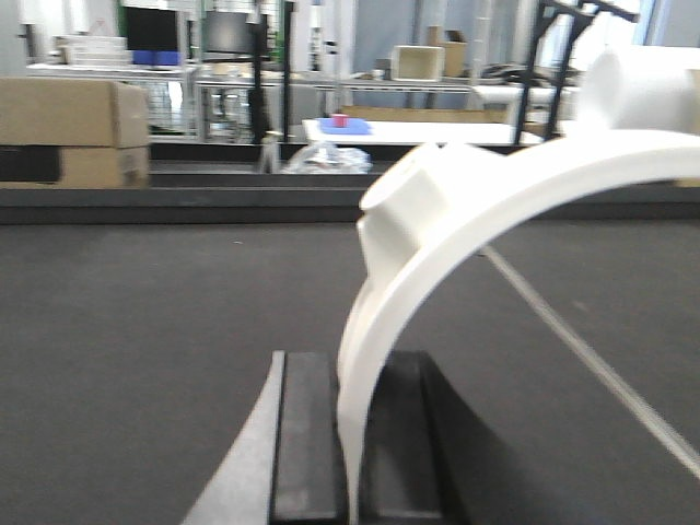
Estimate how far the curved white PVC pipe at 525,202 lies from point 135,234 in the physical scene.
43.9 inches

How far is the dark mat at 142,295 from where the picture was taken?
33.8 inches

Distance, the cardboard box at 71,115 to the dark mat at 142,295?
19.0 inches

Tell me the distance from the viewpoint to the cardboard box at 71,115.
43.6 inches

Give the 3D distance separating point 172,500 and point 109,125.
33.1 inches

What distance separates point 399,235 from the camera?
4.1 inches

depth of the curved white PVC pipe at 525,202
3.5 inches

which one is more distant point 331,282 or point 135,234
point 135,234

